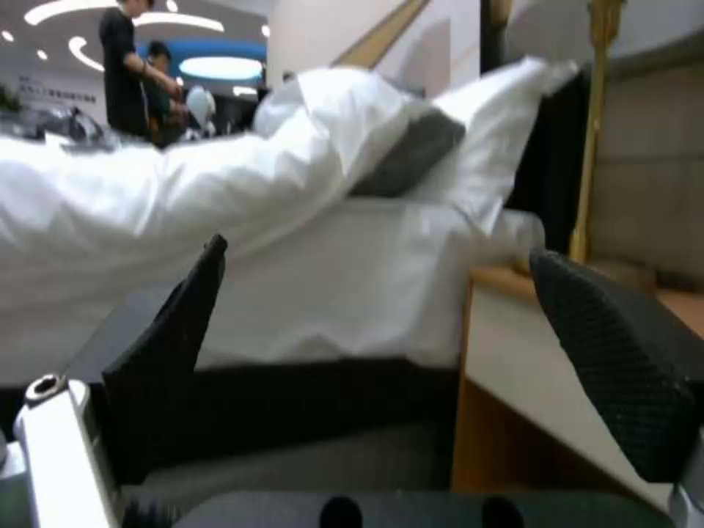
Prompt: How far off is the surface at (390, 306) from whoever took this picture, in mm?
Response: Approximately 607 mm.

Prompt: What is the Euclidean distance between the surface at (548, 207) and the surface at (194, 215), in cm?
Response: ~72.3 cm

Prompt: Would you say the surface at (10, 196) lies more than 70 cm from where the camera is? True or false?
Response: false

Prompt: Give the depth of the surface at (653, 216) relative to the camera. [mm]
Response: I'd say 649 mm.

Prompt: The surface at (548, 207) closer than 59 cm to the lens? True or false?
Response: false

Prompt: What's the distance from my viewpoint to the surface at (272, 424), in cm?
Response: The depth is 59.1 cm.

